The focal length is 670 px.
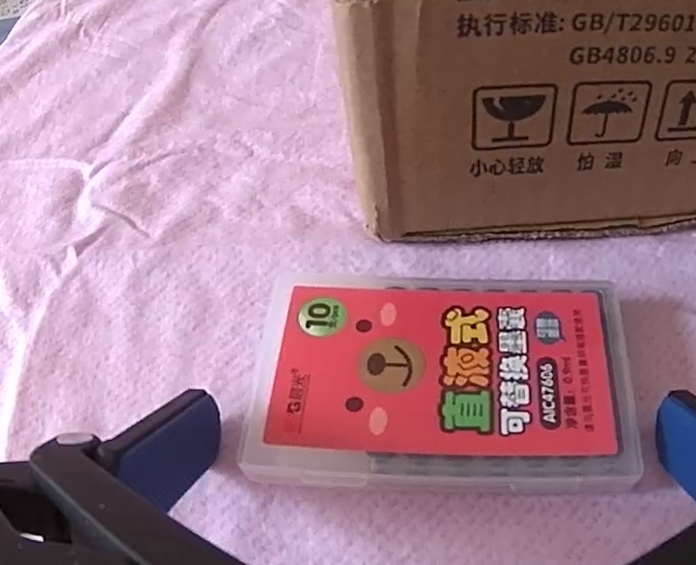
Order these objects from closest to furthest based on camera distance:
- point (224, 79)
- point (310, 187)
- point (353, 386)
1. point (353, 386)
2. point (310, 187)
3. point (224, 79)

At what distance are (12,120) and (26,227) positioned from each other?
0.246 feet

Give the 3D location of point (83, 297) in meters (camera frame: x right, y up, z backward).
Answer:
(-0.079, -0.005, -0.187)

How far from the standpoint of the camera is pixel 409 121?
0.15 meters

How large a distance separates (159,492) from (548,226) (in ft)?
0.41

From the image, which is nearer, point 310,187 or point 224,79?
point 310,187

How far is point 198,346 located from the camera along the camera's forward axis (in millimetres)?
173

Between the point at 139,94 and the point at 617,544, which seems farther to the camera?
the point at 139,94

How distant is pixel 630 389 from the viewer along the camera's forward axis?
141 mm

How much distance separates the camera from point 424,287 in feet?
0.54

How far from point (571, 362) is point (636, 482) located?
0.03 meters

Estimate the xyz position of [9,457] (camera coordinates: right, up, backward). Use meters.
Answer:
(-0.090, -0.046, -0.155)

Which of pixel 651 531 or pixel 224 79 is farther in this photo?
pixel 224 79

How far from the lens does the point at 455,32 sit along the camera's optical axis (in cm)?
13.4

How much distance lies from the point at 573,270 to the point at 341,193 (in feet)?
0.24

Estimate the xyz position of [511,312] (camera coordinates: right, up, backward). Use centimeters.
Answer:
(3.9, -0.8, -15.7)

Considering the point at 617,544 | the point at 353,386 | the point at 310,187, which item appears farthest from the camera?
the point at 310,187

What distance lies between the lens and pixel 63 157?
0.23 m

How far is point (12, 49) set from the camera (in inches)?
11.55

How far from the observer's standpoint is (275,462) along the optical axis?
141 millimetres

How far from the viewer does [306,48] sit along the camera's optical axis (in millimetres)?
262

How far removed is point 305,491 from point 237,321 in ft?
0.17

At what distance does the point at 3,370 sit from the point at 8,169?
9.3 centimetres
